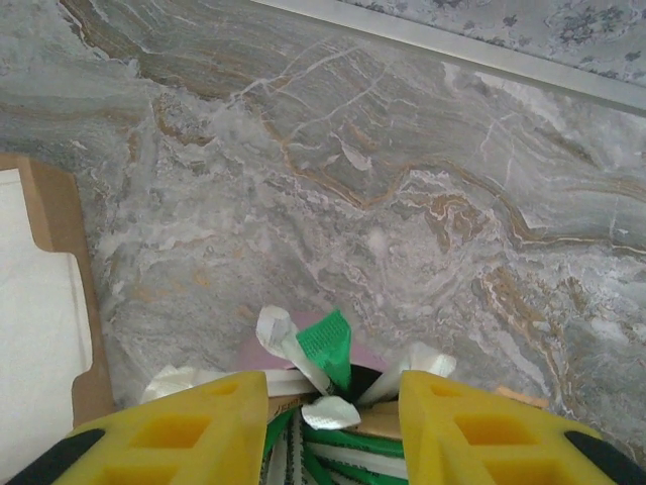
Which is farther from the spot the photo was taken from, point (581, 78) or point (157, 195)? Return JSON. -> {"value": "point (581, 78)"}
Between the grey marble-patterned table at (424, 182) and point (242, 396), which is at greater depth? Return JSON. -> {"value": "grey marble-patterned table at (424, 182)"}
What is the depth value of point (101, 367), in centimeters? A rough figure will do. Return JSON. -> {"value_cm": 28}
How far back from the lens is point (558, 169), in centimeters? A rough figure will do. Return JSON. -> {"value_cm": 35}
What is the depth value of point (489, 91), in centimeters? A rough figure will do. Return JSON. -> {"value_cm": 34}
